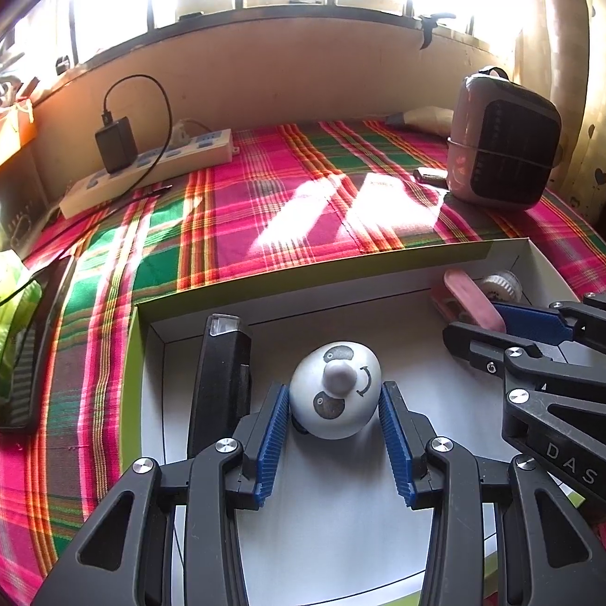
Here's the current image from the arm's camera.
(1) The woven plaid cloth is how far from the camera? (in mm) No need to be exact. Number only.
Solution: 241
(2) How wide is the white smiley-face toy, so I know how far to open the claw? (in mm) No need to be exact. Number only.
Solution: 37
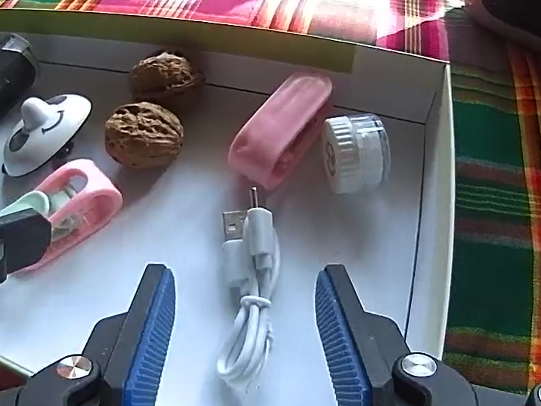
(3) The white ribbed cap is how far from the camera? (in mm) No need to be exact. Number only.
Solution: 151
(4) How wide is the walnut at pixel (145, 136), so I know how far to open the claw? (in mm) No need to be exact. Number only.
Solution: 29
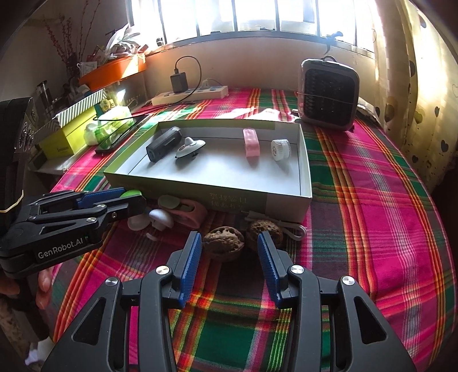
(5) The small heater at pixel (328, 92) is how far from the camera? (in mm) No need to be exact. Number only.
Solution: 234
